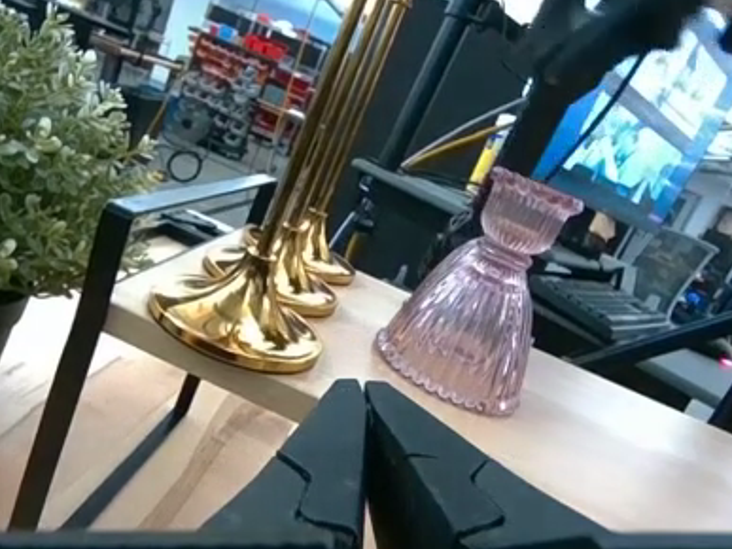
- What's the distance from my viewpoint to point (33, 404)?
- approx. 36.0 cm
- Range to point (426, 216)?
- approx. 115.6 cm
- Need depth of point (714, 462) from the camera.
- approx. 31.7 cm
- Distance between point (714, 462) and point (34, 241) please
- approx. 34.5 cm
